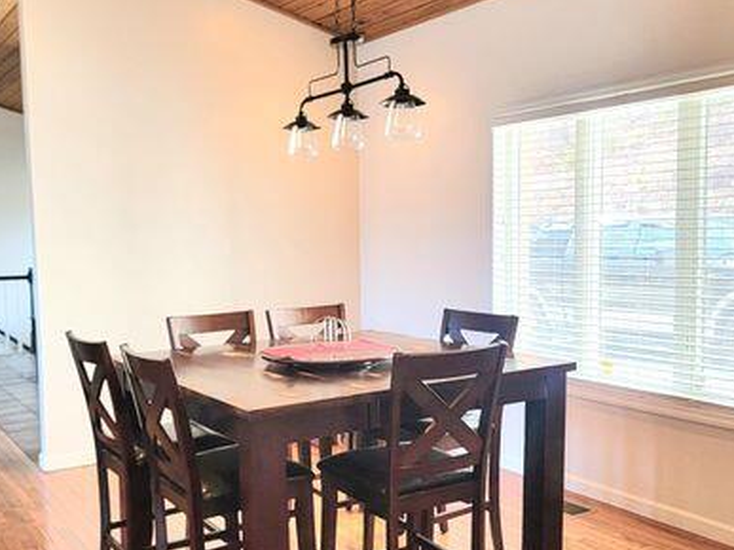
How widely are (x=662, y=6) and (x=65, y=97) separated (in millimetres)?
3176

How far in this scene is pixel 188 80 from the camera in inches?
186

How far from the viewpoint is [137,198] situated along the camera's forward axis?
15.0ft

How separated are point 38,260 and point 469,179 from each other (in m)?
2.51

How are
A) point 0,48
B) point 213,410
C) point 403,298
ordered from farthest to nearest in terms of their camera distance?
point 0,48 > point 403,298 > point 213,410

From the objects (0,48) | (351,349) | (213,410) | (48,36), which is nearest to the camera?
(213,410)

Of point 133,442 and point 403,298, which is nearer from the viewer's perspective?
point 133,442

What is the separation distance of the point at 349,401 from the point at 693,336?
1836 millimetres

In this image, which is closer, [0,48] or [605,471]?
[605,471]

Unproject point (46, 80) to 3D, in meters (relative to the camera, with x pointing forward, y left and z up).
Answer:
(4.22, 1.81, 1.09)

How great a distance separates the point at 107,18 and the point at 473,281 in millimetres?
2650

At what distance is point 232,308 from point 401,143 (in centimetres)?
156

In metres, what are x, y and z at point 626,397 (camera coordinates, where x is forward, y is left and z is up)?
(3.59, -1.23, -0.58)

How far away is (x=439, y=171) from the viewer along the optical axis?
182 inches

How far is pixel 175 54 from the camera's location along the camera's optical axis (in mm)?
4663

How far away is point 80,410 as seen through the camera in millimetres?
4419

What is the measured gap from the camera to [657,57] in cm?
338

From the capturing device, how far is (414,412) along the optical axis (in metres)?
2.71

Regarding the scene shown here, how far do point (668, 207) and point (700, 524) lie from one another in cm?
140

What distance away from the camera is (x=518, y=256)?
13.7ft

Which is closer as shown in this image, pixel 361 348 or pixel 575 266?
pixel 361 348

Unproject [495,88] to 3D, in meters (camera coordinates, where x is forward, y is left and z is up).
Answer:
(4.20, -0.71, 1.04)

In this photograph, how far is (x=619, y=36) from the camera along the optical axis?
139 inches
